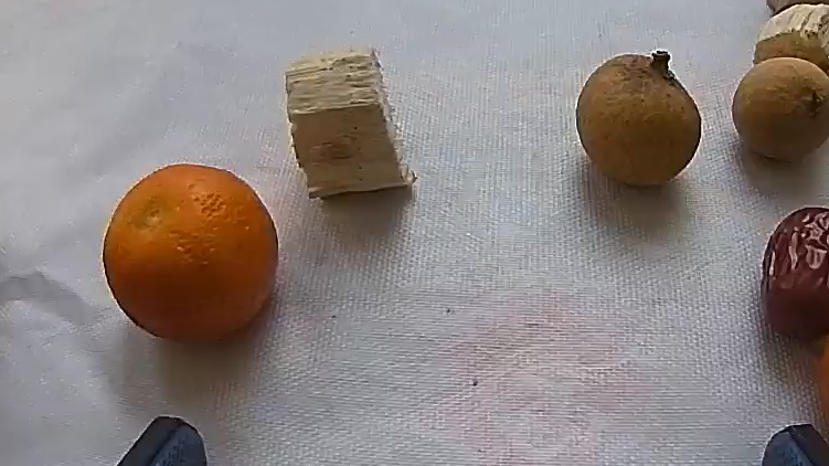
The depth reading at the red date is five inches.
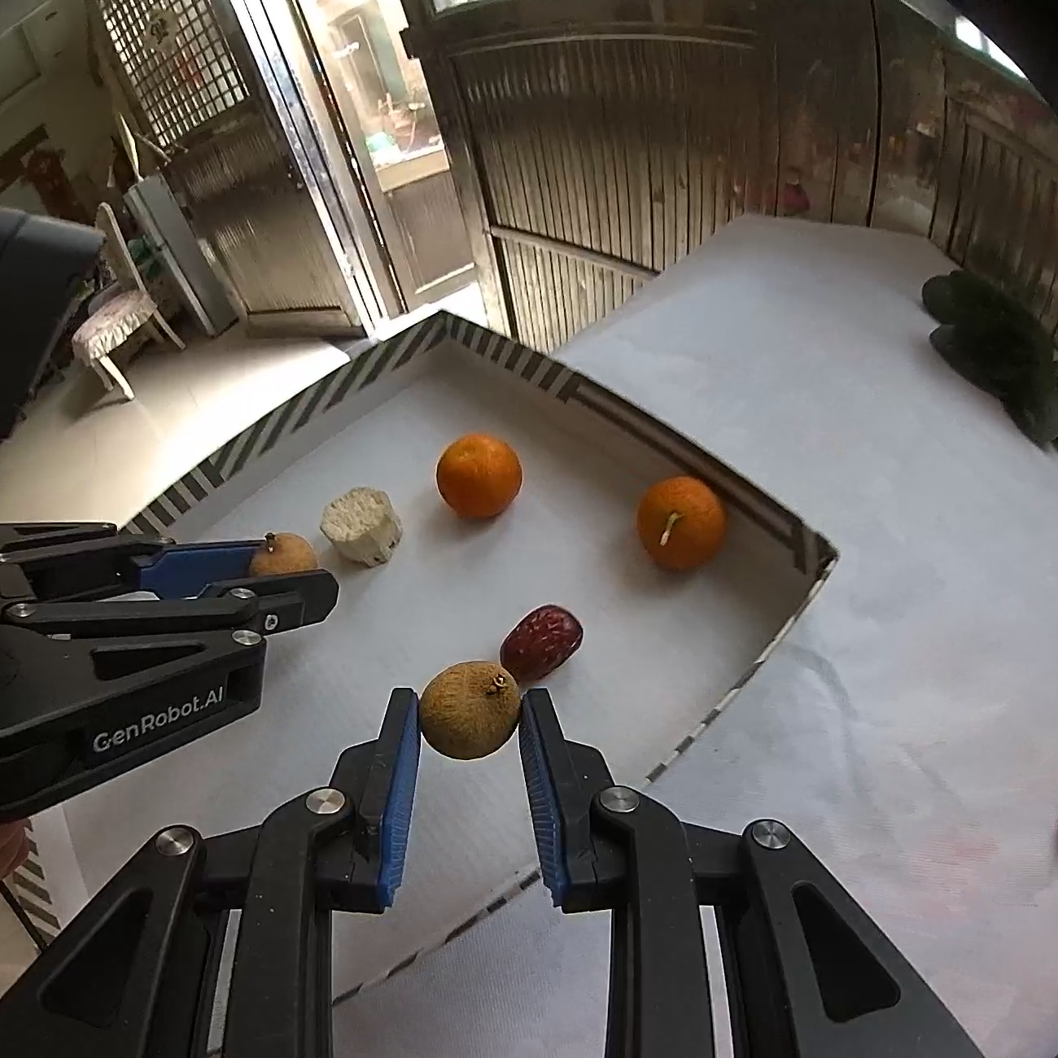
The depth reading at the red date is six inches.
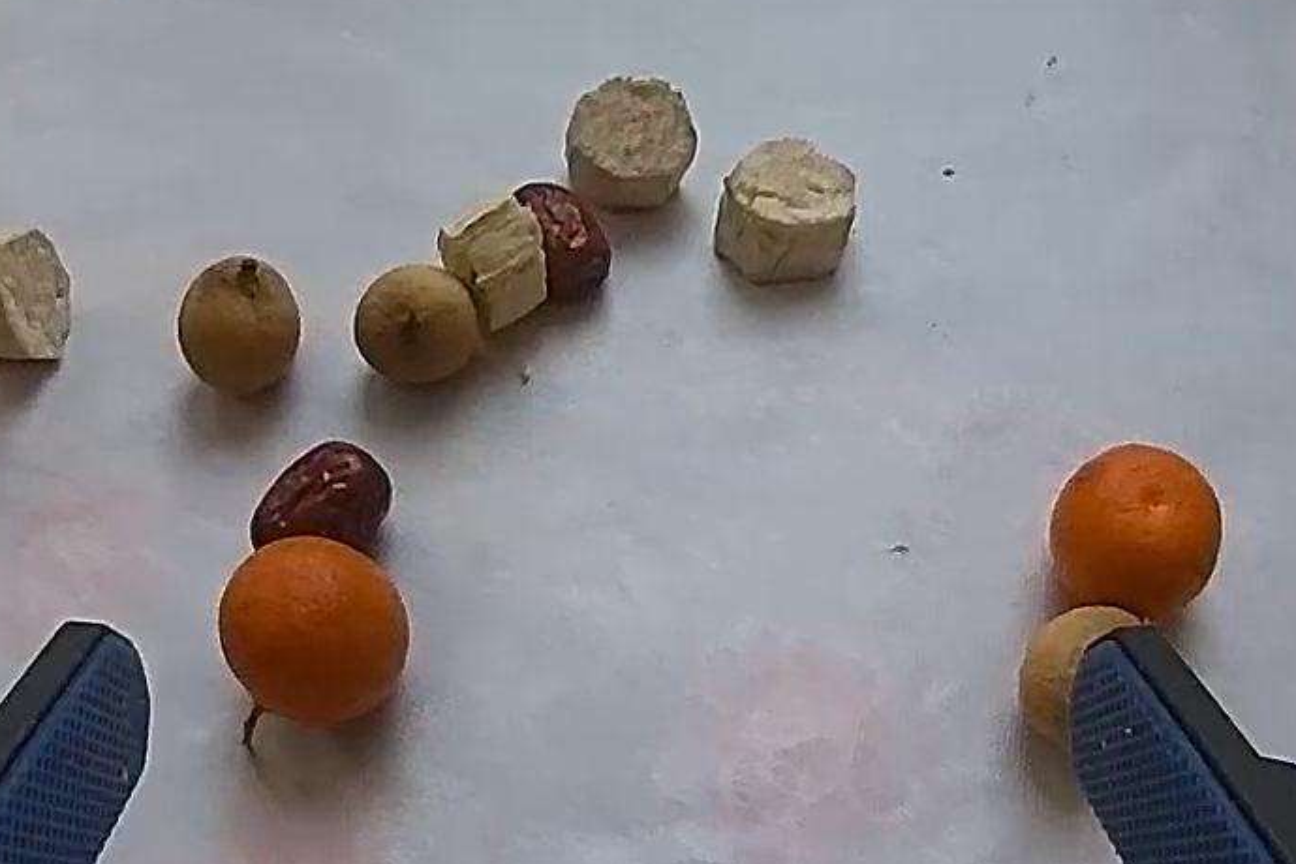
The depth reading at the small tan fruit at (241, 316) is nine inches.
